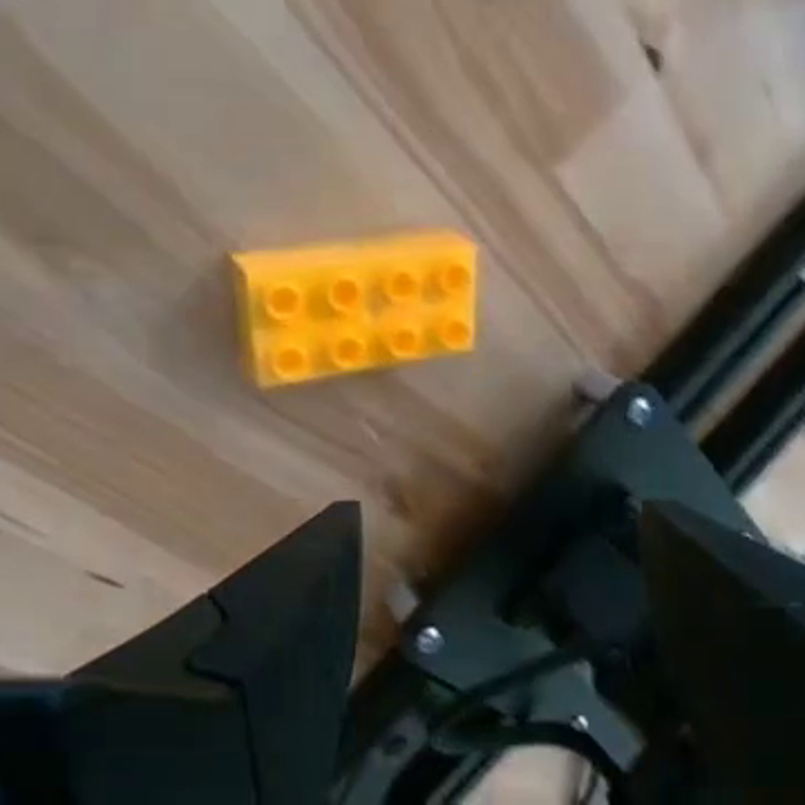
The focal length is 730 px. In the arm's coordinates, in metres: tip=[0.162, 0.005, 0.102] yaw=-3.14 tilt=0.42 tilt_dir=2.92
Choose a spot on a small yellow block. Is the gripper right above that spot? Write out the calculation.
Small yellow block: at (354, 305)
Spot straight below the gripper: (331, 324)
Error right in the image ≈ 0.006 m
Error up in the image ≈ 0.005 m
Image right, in the arm's axes = (cos(yaw), sin(yaw)) = (cos(-3.14), sin(-3.14)) = (-1.000, -0.002)
Image up, in the arm's axes = (-sin(yaw), cos(yaw)) = (0.002, -1.000)
Move = error right × image right + error up × image up = 0.006 × (-1.000, -0.002) + 0.005 × (0.002, -1.000) = (-0.006, -0.005) m
Goal = tip + move = (0.162, 0.005) + (-0.006, -0.005) = (0.156, 0.000) m
Length of the move = √((-0.006)² + (-0.005)²) = 0.008 m
Lined up (within 0.02 m)? 0.008 < 0.02, so yes
